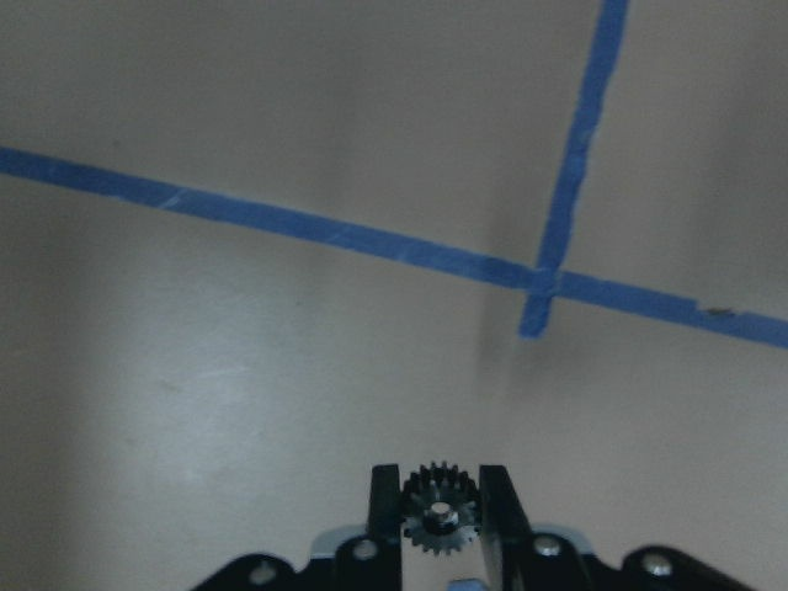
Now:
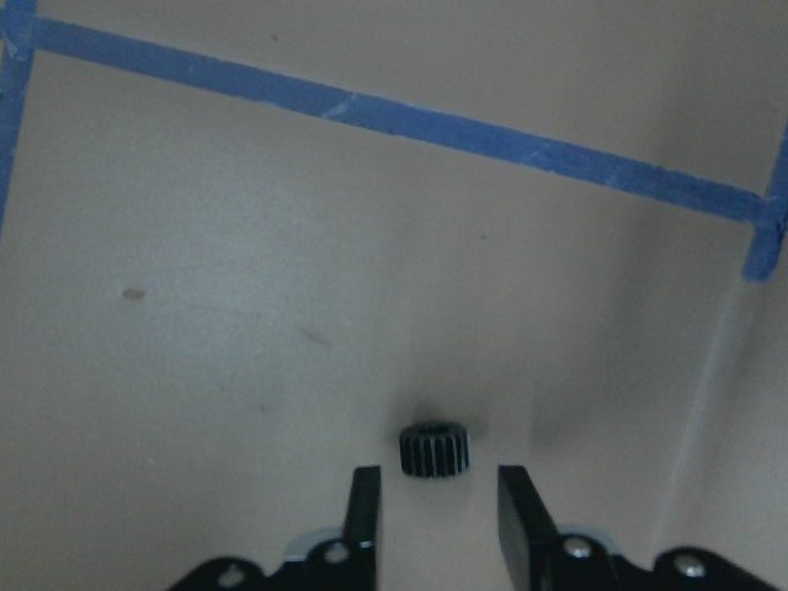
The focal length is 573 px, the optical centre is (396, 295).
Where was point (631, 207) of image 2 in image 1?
[420, 278]
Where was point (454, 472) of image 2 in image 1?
moved
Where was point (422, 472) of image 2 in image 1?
moved
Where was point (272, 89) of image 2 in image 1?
[117, 185]
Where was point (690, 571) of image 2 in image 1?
on the gripper
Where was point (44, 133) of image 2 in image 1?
out of view
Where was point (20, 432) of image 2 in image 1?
out of view
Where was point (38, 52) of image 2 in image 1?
out of view
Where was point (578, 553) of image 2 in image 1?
on the gripper
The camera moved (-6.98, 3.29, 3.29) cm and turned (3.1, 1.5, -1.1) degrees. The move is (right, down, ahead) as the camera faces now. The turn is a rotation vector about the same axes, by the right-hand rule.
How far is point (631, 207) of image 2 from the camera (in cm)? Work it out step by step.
In image 1: (420, 278)
Lens distortion: small
Corrected for the turn = (420, 278) rotated by (-3.1, -1.5, 1.1) degrees = (405, 309)
Parallax in x = 405 − 631 = -226 px
Pixels from centre = 405 − 396 = 9 px
Depth = (focal length × move right − pixels from centre × move ahead) / parallax = (573 × (-6.98) − 9 × 3.29) / (-226) = (-3999.54 − 29.61) / (-226) = -4029.15 / (-226) = 17.8 cm
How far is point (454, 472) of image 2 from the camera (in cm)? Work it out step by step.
In image 1: it moved, so can't triangulate
Estimated depth ≈ 17.8 cm
